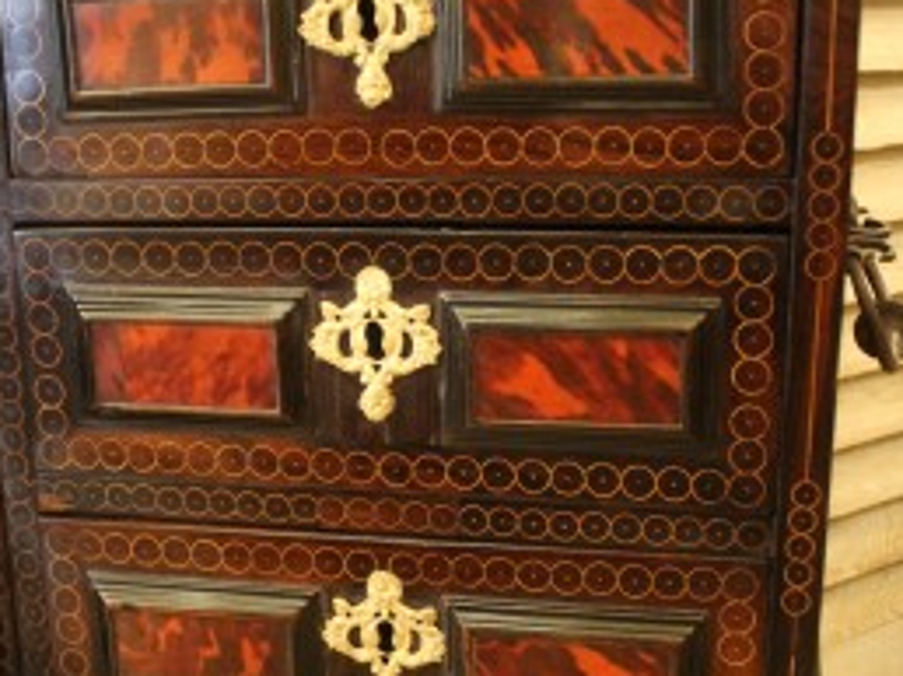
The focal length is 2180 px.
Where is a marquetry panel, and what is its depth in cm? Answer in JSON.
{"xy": [460, 92], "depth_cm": 103.1}
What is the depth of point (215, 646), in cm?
114.0
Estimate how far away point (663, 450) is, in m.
1.05
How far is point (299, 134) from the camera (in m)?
1.06
